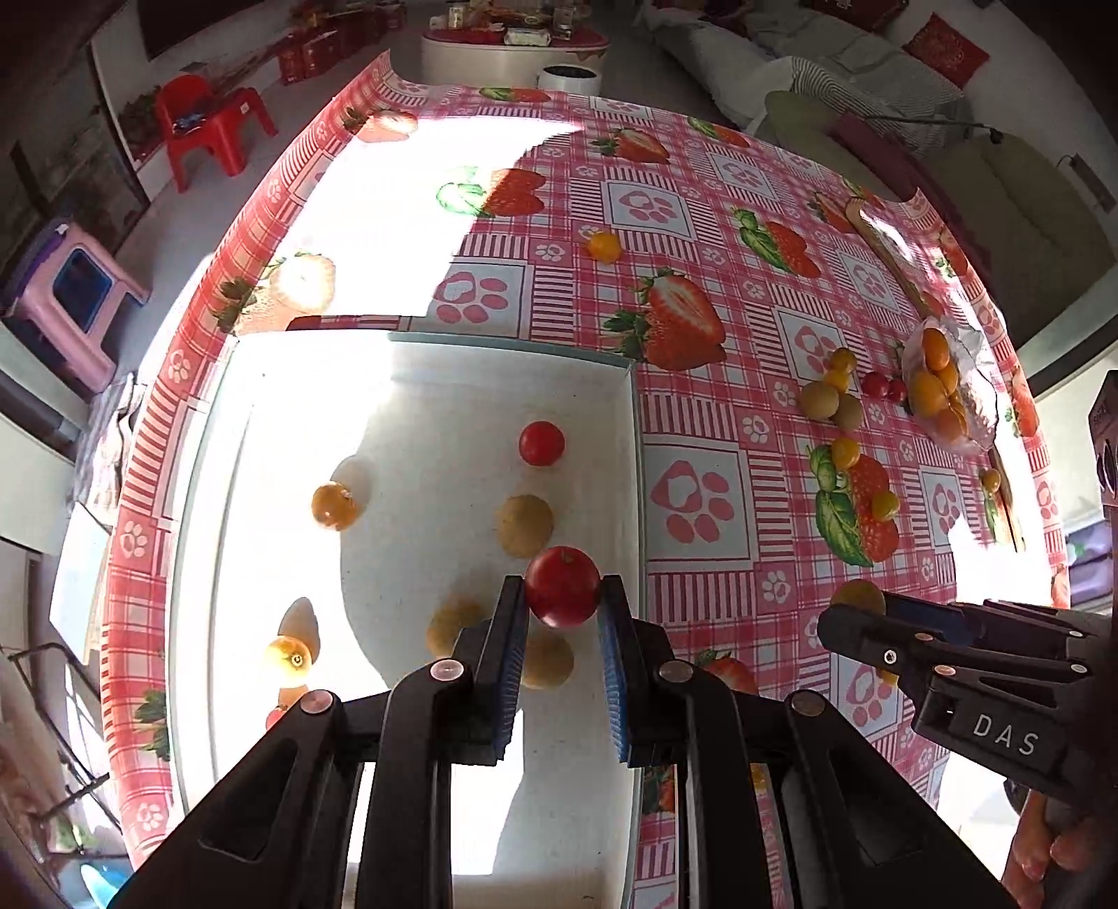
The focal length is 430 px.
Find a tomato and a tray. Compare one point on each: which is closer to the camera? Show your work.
Tomato: at (563, 586), depth ≈ 11.4 cm
Tray: at (480, 816), depth ≈ 15.0 cm
Compare the depths: 11.4 < 15.0
Closer to the camera: tomato
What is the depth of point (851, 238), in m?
0.360
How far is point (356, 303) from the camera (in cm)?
23.0
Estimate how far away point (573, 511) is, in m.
0.205
